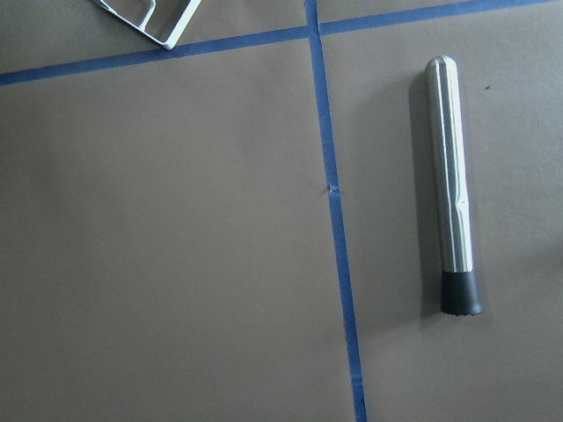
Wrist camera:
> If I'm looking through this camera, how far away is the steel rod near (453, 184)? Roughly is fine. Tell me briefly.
The steel rod near (453, 184) is at a depth of 13 in.
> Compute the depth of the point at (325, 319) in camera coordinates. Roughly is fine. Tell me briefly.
From the viewpoint of this photo, the point at (325, 319) is 14 in away.
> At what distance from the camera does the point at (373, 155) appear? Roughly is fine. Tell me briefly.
Measured from the camera, the point at (373, 155) is 14 in away.
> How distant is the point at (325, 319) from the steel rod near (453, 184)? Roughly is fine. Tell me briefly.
distance from the steel rod near (453, 184) to the point at (325, 319) is roughly 6 in
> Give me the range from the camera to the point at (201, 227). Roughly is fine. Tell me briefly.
Looking through the camera, the point at (201, 227) is about 14 in away.
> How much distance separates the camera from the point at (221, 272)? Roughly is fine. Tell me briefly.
Relative to the camera, the point at (221, 272) sits at a depth of 14 in.
